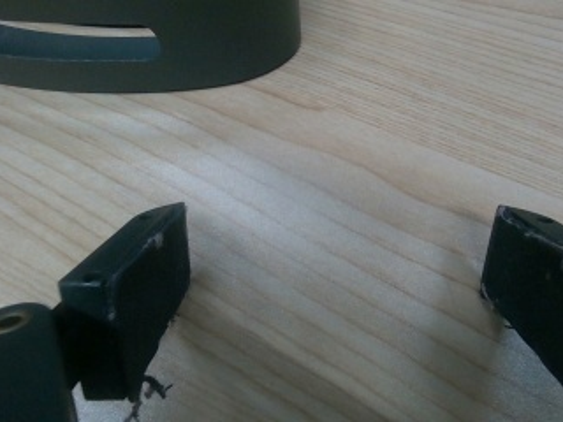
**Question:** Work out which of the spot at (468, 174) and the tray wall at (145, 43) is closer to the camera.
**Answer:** The spot at (468, 174)

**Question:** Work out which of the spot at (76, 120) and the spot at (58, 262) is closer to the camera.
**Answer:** The spot at (58, 262)

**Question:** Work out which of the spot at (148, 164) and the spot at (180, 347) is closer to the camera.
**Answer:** The spot at (180, 347)

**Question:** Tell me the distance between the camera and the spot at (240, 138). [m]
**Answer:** ~0.169 meters

